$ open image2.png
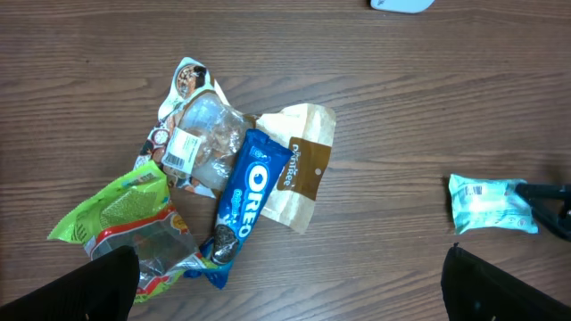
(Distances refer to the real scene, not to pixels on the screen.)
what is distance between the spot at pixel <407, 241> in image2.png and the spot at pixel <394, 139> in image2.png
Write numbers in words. fifteen centimetres
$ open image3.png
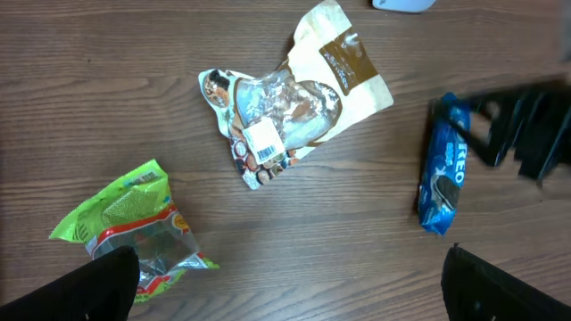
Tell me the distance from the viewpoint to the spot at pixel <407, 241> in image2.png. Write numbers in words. forty-one centimetres
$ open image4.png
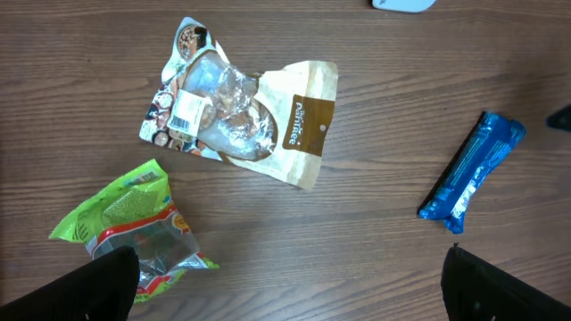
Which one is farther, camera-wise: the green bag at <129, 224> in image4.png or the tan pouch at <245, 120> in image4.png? the tan pouch
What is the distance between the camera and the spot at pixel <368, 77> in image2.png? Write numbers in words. forty-two centimetres
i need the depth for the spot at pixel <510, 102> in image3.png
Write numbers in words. twenty-two centimetres
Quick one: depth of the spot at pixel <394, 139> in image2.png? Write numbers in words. forty-two centimetres
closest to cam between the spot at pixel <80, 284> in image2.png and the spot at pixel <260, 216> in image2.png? the spot at pixel <80, 284> in image2.png
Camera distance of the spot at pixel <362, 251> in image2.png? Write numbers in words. forty centimetres
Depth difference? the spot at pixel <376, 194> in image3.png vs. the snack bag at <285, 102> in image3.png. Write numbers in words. six centimetres
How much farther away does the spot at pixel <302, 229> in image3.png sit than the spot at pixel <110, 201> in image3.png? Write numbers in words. eight centimetres
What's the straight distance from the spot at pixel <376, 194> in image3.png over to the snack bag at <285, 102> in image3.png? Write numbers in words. eighteen centimetres
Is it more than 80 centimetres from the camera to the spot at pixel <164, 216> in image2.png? no
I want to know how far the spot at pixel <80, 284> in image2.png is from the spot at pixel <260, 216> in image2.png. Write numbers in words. thirty-two centimetres
